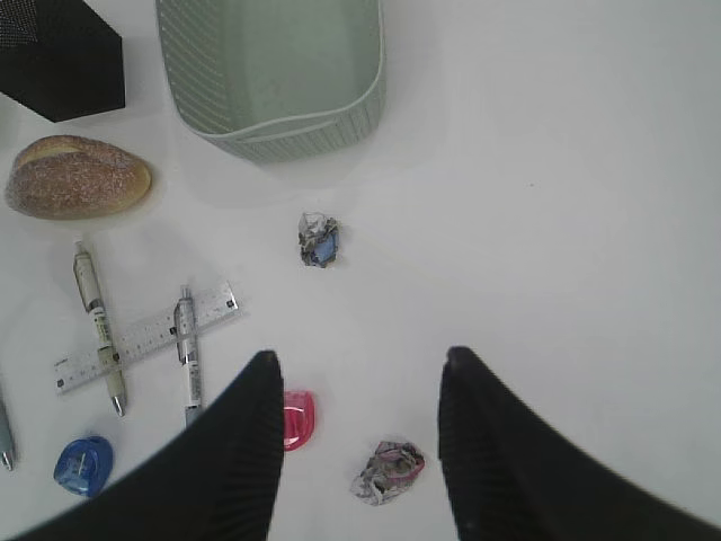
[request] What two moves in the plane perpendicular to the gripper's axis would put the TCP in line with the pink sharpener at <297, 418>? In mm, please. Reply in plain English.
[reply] Aligning the claw with the pink sharpener at <297, 418> in gripper coordinates takes 40 mm to the left and 205 mm down.
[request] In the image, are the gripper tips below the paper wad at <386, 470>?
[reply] No.
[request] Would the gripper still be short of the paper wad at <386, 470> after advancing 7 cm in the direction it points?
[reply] Yes
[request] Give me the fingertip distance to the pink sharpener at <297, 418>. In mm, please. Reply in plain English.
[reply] The distance separating the pink sharpener at <297, 418> from the fingertips is 301 mm.
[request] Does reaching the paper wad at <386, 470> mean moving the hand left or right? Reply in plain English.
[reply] Relative to my fingers, the paper wad at <386, 470> is on my right.
